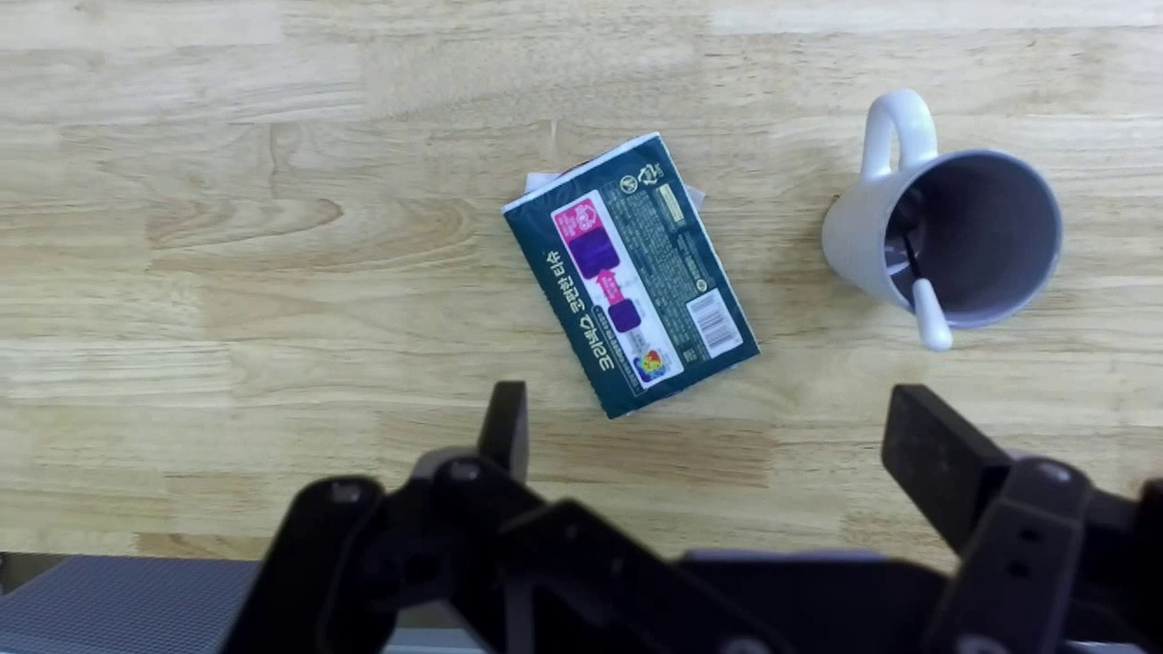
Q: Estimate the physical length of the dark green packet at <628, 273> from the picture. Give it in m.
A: 0.159 metres.
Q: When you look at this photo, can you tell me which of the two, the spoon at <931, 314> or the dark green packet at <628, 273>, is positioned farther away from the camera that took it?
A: The dark green packet.
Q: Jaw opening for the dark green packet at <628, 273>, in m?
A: 0.110 metres.
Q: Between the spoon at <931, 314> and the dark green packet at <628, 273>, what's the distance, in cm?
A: 18.2 centimetres.
